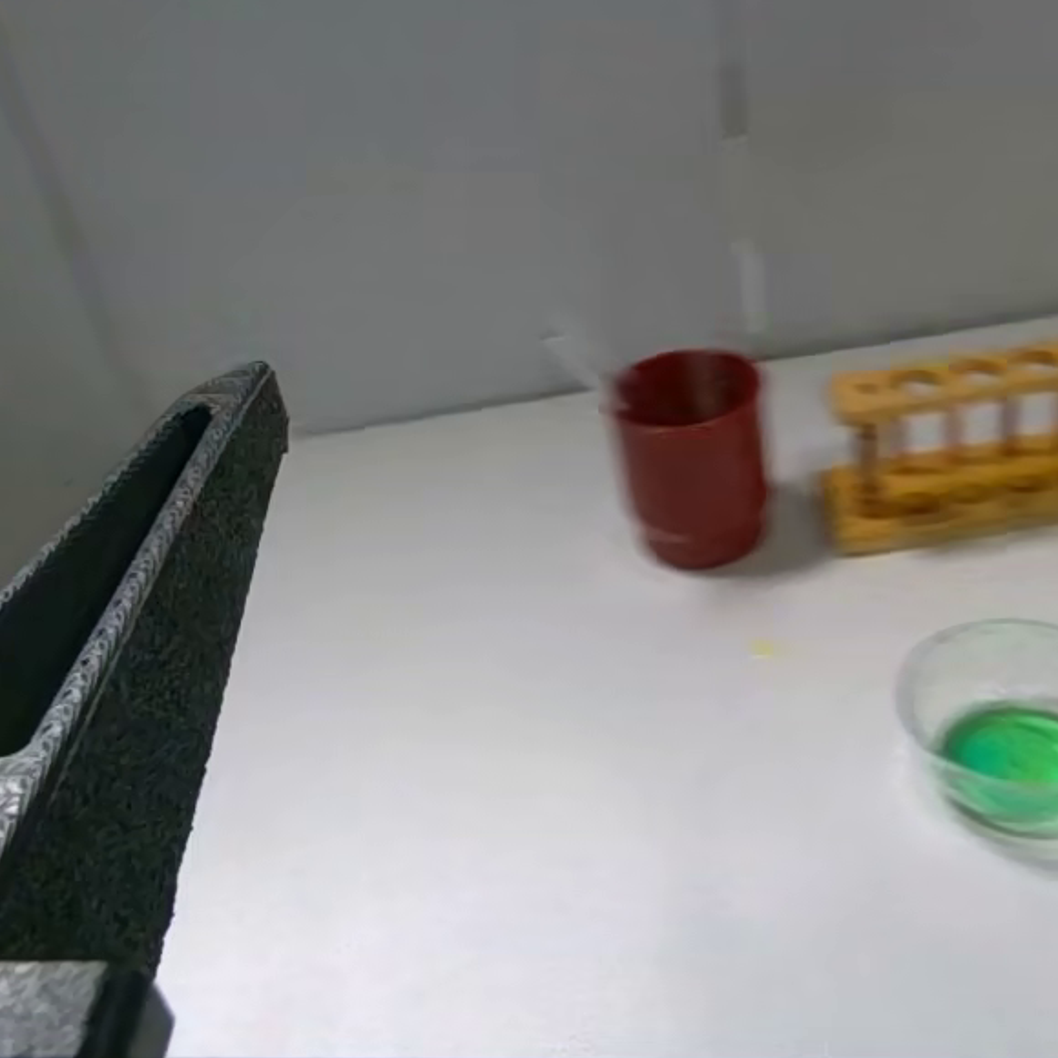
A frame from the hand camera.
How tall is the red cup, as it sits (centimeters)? Roughly 7.9 cm.
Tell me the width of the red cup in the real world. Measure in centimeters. Roughly 7.0 cm.
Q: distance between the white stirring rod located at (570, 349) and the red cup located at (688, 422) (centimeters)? Roughly 17.1 cm.
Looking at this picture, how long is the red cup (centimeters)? Roughly 11.4 cm.
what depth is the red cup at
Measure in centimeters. Roughly 62.7 cm.
